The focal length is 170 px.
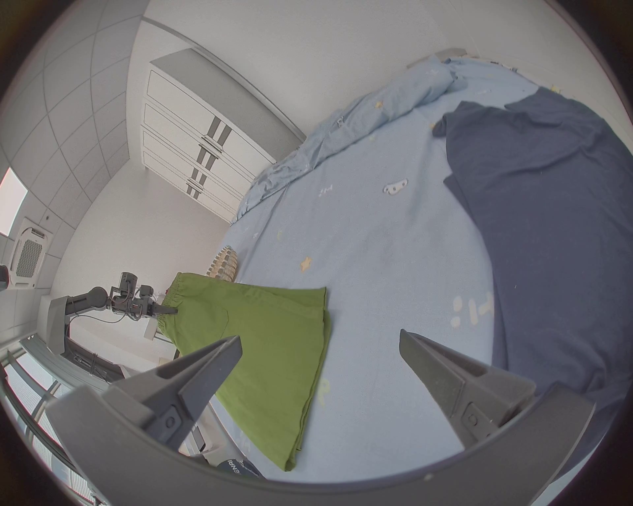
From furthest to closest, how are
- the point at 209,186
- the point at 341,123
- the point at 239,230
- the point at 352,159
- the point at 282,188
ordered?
the point at 209,186 > the point at 239,230 > the point at 282,188 > the point at 341,123 > the point at 352,159

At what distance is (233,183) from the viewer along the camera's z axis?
169.3 cm

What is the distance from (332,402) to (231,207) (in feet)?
7.861

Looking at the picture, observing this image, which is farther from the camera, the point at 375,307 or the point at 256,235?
the point at 256,235

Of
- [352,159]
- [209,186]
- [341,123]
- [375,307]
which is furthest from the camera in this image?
[209,186]

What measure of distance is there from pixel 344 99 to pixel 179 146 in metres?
1.682

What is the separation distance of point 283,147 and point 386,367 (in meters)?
1.713

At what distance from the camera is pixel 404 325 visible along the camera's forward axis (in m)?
0.176

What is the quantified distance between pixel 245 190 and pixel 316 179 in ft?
4.886

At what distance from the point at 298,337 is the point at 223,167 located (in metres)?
1.846

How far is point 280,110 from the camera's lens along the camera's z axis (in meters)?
1.338

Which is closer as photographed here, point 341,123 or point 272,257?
point 272,257

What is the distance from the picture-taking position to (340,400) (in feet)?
0.567

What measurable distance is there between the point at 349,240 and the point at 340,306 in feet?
0.404

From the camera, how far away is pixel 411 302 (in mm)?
184

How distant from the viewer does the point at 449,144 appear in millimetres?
230

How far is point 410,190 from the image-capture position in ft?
0.876

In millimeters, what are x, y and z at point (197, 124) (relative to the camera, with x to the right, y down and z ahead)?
(-1024, -1125, 1070)

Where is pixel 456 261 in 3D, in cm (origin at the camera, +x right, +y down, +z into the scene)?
(16.7, 0.9, 16.6)

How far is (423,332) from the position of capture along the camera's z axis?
0.157 m

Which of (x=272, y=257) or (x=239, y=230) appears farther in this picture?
(x=239, y=230)

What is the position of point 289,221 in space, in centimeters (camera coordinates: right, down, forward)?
(-8.4, -10.6, 54.7)

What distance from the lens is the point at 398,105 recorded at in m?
0.399
